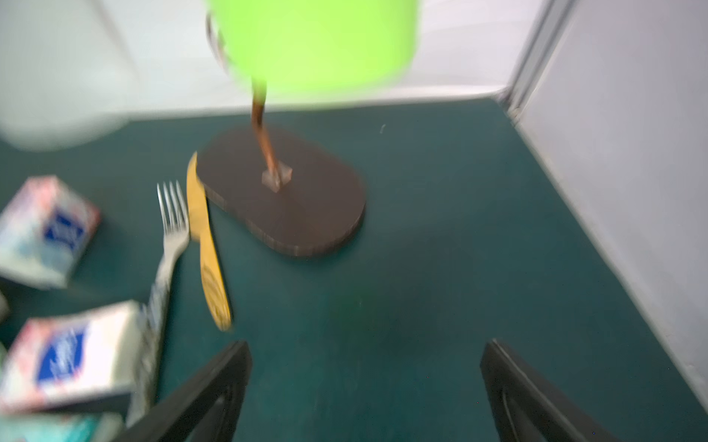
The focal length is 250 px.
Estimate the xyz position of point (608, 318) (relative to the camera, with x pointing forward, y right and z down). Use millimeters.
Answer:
(228, 236, 84)

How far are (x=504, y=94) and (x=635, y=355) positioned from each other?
0.368 m

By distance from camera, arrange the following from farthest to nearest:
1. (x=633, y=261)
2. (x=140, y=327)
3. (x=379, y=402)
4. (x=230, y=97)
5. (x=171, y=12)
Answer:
1. (x=230, y=97)
2. (x=171, y=12)
3. (x=633, y=261)
4. (x=140, y=327)
5. (x=379, y=402)

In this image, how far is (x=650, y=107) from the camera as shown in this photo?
240 millimetres

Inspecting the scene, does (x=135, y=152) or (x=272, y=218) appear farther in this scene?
(x=135, y=152)

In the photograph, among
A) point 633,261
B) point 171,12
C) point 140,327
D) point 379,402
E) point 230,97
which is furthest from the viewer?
point 230,97

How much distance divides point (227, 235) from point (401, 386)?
21.9 centimetres

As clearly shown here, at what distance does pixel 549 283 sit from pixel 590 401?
0.091 meters

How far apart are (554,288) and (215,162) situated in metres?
0.395

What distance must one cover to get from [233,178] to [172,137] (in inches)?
6.13

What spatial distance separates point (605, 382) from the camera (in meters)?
0.201

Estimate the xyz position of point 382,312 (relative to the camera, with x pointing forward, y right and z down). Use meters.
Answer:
(0.232, 0.027, 0.079)

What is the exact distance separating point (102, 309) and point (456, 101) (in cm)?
51.5

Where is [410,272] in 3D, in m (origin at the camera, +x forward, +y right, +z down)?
(0.252, 0.058, 0.048)

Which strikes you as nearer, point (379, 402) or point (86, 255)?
point (379, 402)

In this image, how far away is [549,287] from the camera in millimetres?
244

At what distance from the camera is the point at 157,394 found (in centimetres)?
20.0

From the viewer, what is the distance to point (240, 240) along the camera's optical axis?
0.273 metres

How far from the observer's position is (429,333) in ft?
0.729

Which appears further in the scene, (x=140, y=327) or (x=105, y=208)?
(x=105, y=208)

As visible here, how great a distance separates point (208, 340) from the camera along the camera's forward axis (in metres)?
0.220

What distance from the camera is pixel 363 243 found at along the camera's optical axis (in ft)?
0.888

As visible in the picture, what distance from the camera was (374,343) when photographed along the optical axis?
8.58 inches
